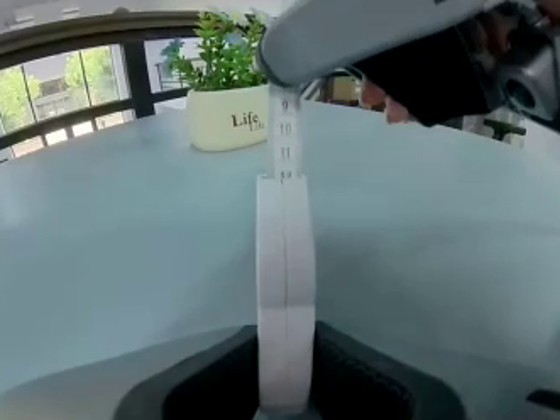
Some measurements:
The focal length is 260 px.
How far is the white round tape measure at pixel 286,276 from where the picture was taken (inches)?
3.0
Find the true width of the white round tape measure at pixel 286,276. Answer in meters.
0.018
